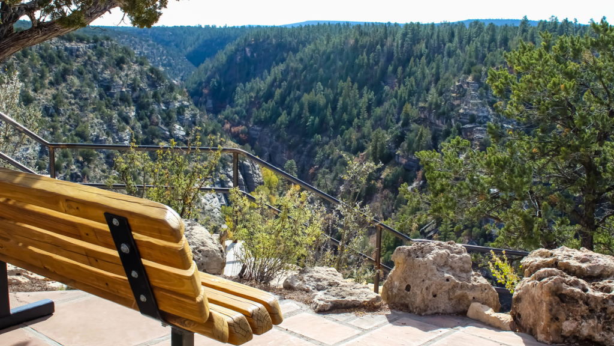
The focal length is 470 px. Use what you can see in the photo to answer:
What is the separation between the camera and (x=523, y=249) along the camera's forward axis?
948cm

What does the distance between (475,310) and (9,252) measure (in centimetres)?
249

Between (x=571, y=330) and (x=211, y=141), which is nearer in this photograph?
(x=571, y=330)

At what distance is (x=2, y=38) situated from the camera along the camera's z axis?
8.32 ft

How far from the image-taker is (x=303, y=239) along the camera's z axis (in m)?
3.38

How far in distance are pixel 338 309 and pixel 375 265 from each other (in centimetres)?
98

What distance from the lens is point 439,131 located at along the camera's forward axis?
63719 mm

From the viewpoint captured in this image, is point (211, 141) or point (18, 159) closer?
point (211, 141)

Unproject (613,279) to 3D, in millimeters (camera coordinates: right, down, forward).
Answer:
(1690, 588, 2611)

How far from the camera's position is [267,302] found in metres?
1.61

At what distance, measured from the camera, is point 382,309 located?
299 centimetres

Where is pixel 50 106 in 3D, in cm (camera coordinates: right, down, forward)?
(-1873, -489, 3456)

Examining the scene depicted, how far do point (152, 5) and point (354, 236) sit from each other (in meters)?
2.45

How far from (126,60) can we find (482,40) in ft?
173

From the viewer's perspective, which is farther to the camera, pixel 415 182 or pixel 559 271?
pixel 415 182

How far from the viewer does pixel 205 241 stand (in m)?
3.47

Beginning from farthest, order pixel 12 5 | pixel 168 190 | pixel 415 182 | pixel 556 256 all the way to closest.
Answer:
pixel 415 182, pixel 168 190, pixel 556 256, pixel 12 5

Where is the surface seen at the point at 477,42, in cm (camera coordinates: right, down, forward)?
(2640, -2018, 7319)

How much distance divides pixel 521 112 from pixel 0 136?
1039cm

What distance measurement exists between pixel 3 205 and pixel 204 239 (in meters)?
2.01

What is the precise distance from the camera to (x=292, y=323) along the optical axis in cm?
259

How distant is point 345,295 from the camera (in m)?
2.99

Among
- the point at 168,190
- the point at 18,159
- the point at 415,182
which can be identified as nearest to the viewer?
the point at 168,190
